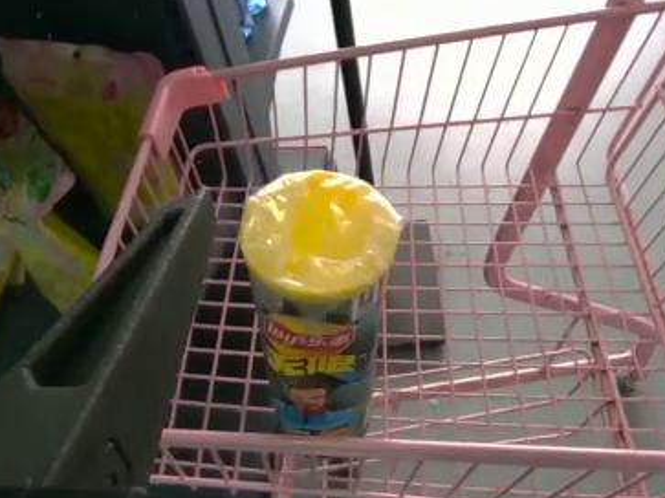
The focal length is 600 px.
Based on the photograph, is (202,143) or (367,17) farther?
(367,17)

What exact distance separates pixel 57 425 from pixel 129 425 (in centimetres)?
1.4

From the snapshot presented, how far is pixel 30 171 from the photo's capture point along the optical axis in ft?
1.597

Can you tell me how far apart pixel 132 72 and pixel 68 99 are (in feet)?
0.253

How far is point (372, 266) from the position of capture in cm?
23.2

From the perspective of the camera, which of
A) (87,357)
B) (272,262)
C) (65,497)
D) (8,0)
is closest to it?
(65,497)

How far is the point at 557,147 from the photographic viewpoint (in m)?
0.572

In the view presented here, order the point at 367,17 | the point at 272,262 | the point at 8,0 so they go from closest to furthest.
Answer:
the point at 272,262 → the point at 8,0 → the point at 367,17

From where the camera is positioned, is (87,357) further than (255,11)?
No

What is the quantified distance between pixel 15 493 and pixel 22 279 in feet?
2.079

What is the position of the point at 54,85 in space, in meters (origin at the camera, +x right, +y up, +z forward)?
(-0.253, 0.151, 0.571)

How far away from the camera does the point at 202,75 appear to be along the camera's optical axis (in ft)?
1.556

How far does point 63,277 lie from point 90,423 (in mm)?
501

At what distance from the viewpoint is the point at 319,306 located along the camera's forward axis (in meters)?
0.233

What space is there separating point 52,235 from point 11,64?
0.629 feet

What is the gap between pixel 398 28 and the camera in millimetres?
1749

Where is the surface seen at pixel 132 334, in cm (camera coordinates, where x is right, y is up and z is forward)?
(-2.7, -1.2, 8.7)

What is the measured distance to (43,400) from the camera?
7.6cm

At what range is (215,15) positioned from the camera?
1.801 ft

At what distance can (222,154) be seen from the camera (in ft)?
1.810

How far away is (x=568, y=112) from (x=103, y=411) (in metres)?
0.534

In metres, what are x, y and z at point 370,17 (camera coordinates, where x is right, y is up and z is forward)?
(0.117, 0.707, 1.809)

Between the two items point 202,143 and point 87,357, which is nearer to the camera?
point 87,357
